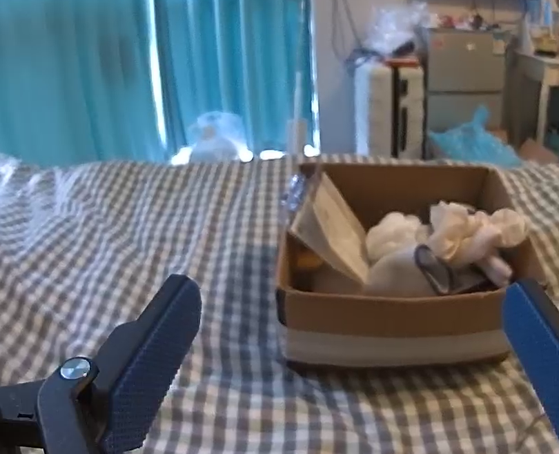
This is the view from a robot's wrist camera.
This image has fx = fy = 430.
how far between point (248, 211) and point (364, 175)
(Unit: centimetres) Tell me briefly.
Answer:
Somewhere around 18.1 centimeters.
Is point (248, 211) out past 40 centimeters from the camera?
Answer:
yep
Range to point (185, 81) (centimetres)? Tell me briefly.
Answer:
Point (185, 81) sits about 228.2 centimeters away.
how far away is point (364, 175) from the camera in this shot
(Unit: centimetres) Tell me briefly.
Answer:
It's 44.2 centimeters away.
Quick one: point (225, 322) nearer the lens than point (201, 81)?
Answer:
yep
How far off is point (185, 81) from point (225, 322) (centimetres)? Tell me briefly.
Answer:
It's about 213.4 centimeters.
